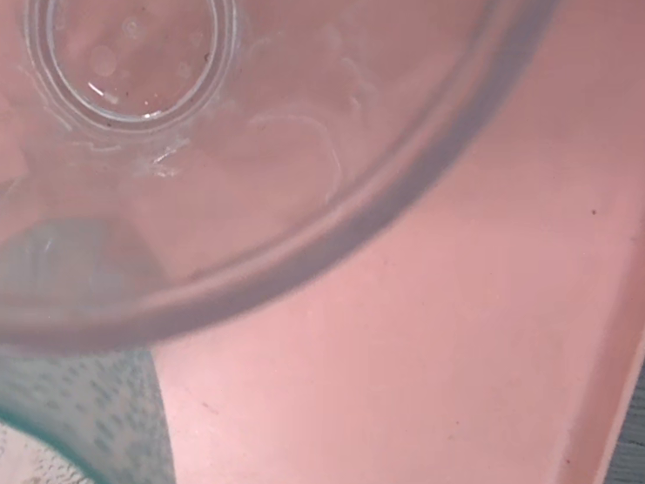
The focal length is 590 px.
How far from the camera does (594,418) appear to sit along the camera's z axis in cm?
22.3

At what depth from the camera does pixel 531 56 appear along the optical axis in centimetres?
19.8

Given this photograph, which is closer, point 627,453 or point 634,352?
point 634,352

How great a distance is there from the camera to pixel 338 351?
0.658 ft

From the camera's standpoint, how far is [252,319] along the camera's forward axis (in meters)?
0.191

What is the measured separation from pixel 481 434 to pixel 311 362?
0.065 m

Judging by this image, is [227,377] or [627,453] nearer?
[227,377]

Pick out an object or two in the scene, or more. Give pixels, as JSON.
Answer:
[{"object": "clear glass", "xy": [129, 34]}]

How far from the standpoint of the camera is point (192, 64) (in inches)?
6.69

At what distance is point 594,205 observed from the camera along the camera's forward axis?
0.213 m

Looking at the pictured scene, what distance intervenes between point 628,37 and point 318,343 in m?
0.133

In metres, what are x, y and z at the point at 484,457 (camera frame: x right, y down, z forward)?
(0.052, 0.069, 0.221)

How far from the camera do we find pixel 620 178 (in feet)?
0.701

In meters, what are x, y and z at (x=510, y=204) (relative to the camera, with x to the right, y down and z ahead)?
(0.058, -0.012, 0.206)

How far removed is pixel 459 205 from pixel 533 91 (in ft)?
0.132

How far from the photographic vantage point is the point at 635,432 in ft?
0.779
